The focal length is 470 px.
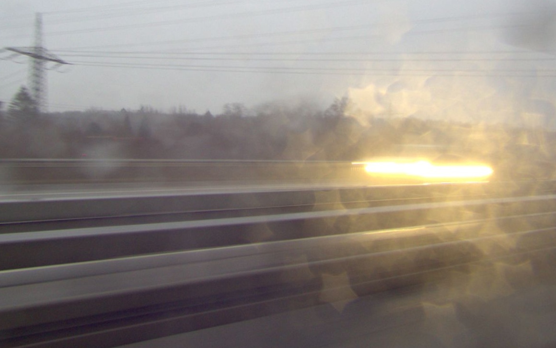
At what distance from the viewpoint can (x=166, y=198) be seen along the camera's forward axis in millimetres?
4243

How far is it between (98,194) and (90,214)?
0.60 ft

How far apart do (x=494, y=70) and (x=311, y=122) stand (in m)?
22.5

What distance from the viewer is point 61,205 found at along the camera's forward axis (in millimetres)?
3664

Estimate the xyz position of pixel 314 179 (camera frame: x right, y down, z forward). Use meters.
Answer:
(0.39, 0.06, 5.36)

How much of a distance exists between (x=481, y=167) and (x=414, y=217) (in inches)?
344

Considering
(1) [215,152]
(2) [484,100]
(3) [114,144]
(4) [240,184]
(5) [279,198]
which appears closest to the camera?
(4) [240,184]

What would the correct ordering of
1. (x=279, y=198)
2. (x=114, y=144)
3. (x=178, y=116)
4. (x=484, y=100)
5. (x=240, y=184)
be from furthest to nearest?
(x=178, y=116) > (x=114, y=144) > (x=484, y=100) > (x=279, y=198) > (x=240, y=184)

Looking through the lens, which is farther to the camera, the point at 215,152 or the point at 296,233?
the point at 215,152

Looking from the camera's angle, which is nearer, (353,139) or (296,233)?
(296,233)

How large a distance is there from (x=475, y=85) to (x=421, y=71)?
2.20 feet

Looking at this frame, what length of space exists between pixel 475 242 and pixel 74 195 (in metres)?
3.51

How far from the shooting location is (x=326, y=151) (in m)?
27.2

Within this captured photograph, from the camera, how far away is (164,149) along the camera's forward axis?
21255mm

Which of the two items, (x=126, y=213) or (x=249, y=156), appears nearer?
(x=126, y=213)

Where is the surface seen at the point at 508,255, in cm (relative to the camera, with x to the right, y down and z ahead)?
(216, 73, 483)

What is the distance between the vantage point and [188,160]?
18793 millimetres

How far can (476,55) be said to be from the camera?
6.21 m

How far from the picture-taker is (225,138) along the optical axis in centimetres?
2448

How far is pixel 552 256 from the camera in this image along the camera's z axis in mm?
6221

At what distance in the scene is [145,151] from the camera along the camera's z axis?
20.8 meters

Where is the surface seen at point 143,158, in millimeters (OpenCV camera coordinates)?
(-5165, -552, 17673)

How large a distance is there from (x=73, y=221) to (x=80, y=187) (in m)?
0.44
